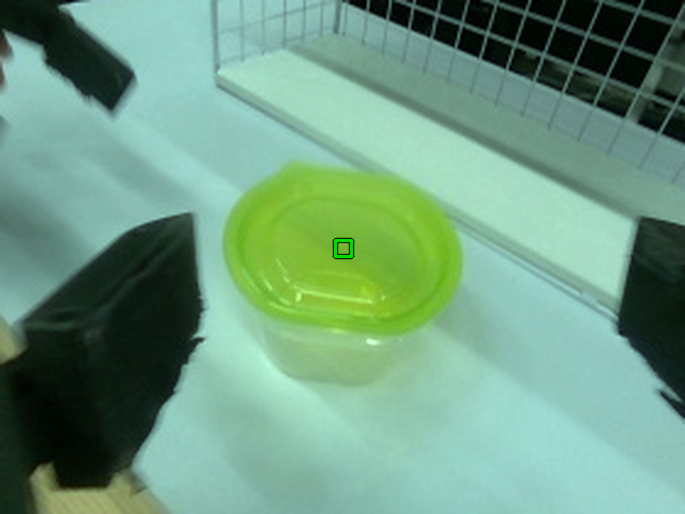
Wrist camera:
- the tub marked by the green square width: 94 mm
